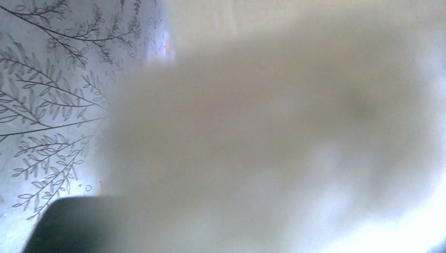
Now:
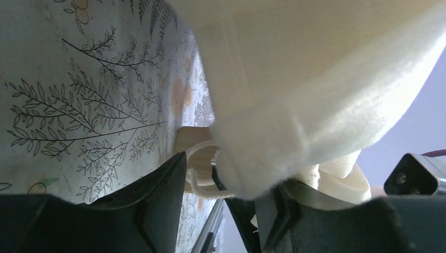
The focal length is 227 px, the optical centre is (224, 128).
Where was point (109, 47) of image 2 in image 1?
[61, 14]
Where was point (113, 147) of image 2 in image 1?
[70, 142]
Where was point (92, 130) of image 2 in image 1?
[37, 122]
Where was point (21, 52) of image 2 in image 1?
out of view
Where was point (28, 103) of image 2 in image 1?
out of view
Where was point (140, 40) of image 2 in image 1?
[107, 11]
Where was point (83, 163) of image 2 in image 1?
[23, 165]
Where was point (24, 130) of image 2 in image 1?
out of view
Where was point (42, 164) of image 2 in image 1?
out of view
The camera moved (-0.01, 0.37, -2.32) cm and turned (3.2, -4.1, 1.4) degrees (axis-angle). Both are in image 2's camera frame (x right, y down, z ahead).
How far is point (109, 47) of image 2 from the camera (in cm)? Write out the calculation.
Same point in image 1: (61, 14)
Lens distortion: small
With the camera's turn undone = (61, 14) rotated by (-3.2, 4.1, -1.4) degrees = (86, 38)
Parallax in x = 86 - 109 = -23 px
Pixels from centre = 86 - 224 = -138 px
Depth = (focal length * move right - pixels from centre * move ahead) / parallax = (227 * (-0.01) - (-138) * (-2.32)) / (-23) = (-2.27 - 320.16) / (-23) = -322.43 / (-23) = 14.0 cm
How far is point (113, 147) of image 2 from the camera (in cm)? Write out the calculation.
Same point in image 1: (70, 142)
Lens distortion: small
With the camera's turn undone = (70, 142) rotated by (-3.2, 4.1, -1.4) degrees = (92, 157)
Parallax in x = 92 - 113 = -21 px
Pixels from centre = 92 - 224 = -132 px
Depth = (focal length * move right - pixels from centre * move ahead) / parallax = (227 * (-0.01) - (-132) * (-2.32)) / (-21) = (-2.27 - 306.24) / (-21) = -308.51 / (-21) = 14.7 cm
